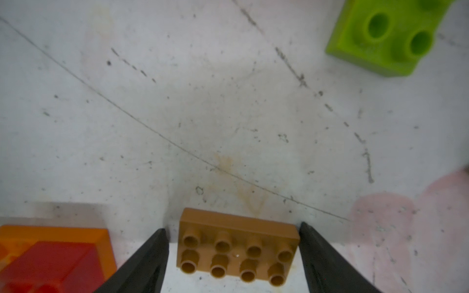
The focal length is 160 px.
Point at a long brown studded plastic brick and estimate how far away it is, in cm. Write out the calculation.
Location: (246, 247)
Opposite edges: (232, 275), (241, 216)
Size in the image = sqrt((241 - 232)^2 + (275 - 216)^2) = 60 px
True size ≈ 3.5 cm
Depth = focal length * true size / size in the image = 160 * 3.5 / 60 = 9.3 cm
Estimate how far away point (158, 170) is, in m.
0.09
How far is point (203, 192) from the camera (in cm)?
9.0
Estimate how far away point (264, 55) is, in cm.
7.0
